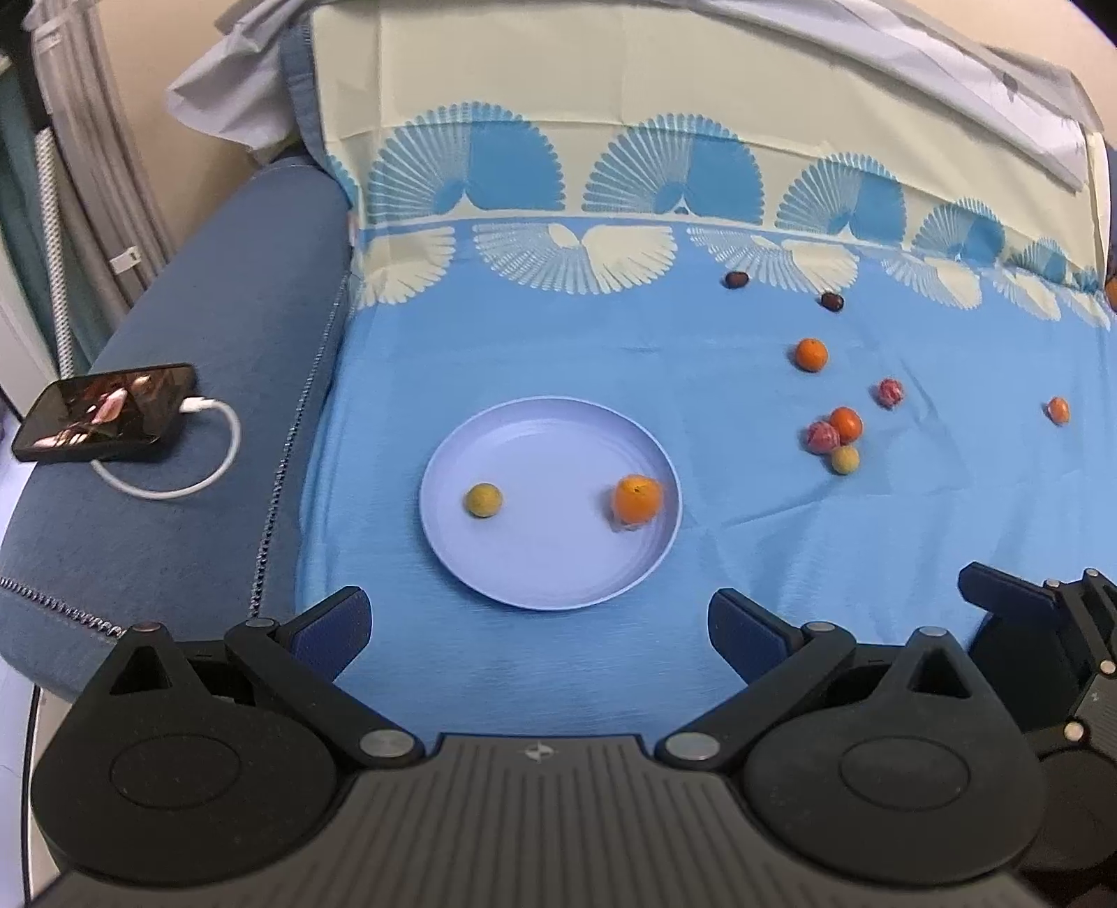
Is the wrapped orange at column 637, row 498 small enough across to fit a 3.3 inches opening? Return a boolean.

true

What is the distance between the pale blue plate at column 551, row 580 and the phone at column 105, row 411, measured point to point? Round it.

roughly 13 inches

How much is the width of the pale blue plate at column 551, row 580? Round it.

roughly 8 inches

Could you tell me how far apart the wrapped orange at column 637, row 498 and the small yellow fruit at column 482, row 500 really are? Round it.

roughly 5 inches

